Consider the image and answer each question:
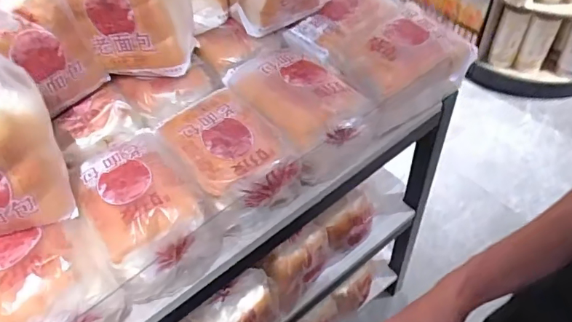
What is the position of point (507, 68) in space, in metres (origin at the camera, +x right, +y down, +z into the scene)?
(0.913, -0.382, 1.914)

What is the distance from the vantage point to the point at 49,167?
527 millimetres

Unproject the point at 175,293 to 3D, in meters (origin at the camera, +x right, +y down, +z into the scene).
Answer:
(-0.146, 0.176, 0.617)

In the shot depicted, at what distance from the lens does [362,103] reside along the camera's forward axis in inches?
25.97

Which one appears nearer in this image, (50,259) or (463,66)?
(50,259)

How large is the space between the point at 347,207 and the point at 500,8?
4.232 feet

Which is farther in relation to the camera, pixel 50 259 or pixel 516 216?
pixel 516 216

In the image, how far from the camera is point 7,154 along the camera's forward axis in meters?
0.471

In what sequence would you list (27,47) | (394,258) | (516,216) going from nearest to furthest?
(27,47)
(394,258)
(516,216)

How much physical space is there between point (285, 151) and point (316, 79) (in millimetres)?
119

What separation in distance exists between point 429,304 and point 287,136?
28.7 cm

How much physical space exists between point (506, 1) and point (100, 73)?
155.1 cm

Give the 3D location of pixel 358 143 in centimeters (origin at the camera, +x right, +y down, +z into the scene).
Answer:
(10.9, -2.6, 70.2)

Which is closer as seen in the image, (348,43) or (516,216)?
(348,43)

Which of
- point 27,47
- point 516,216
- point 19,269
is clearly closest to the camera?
point 19,269

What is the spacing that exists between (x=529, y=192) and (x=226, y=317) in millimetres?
1379

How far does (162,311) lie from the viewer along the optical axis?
61.6 cm

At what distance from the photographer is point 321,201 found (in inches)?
28.57

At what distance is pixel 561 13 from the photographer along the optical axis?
1.669 meters

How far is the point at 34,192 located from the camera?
515mm

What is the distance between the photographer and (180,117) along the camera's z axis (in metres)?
0.682

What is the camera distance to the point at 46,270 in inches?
19.73

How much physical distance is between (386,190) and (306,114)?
56.8 centimetres
